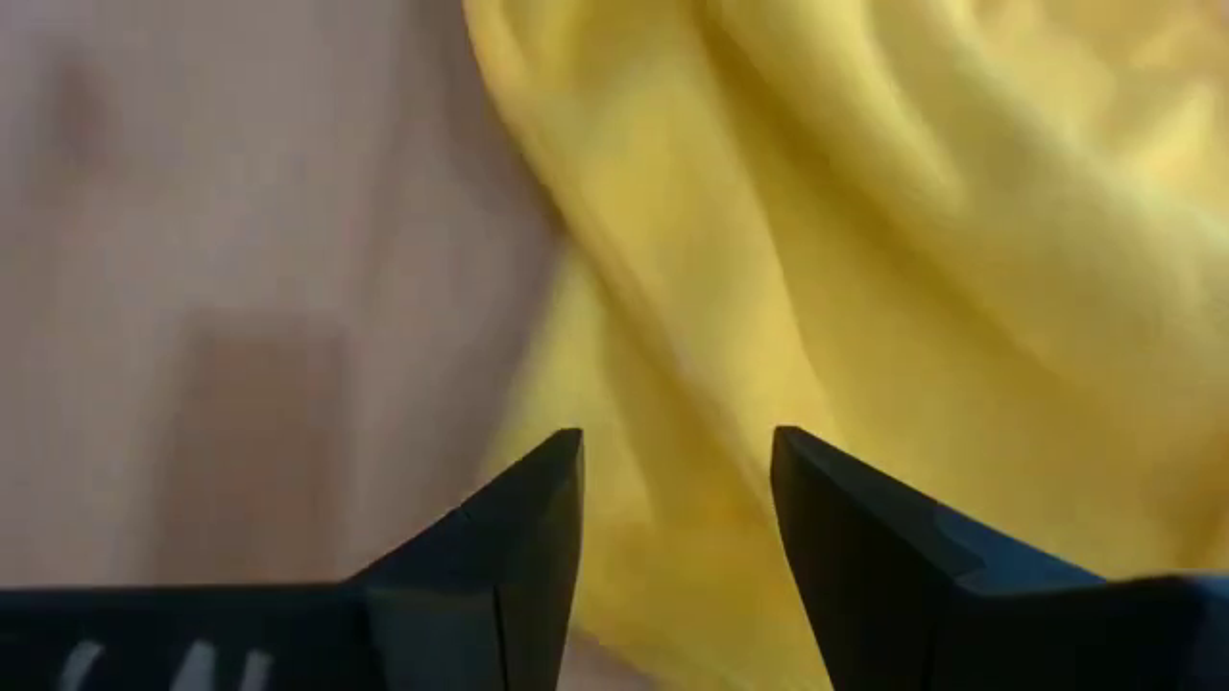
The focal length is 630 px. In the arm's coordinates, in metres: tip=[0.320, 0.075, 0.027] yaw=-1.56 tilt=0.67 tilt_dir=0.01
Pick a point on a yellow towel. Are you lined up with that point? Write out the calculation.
Yellow towel: pixel (890, 190)
Spot straight below the gripper: (671, 473)
Gap right in the picture ≈ 0.056 m
Gap up in the picture ≈ 0.068 m
Picture right, in the arm's axes = (cos(yaw), sin(yaw)) = (cos(-1.56), sin(-1.56)) = (0.011, -1.000)
Picture up, in the arm's axes = (-sin(yaw), cos(yaw)) = (1.000, 0.011)
Move = gap right · picture right + gap up · picture up = 0.056 · (0.011, -1.000) + 0.068 · (1.000, 0.011) = (0.069, -0.055) m
Goal = tip + move = (0.320, 0.075) + (0.069, -0.055) = (0.389, 0.020) m
Length of the move = √(0.069² + (-0.055)²) = 0.088 m
Lined up (within 0.02 m)? 0.088 ≥ 0.02, so no
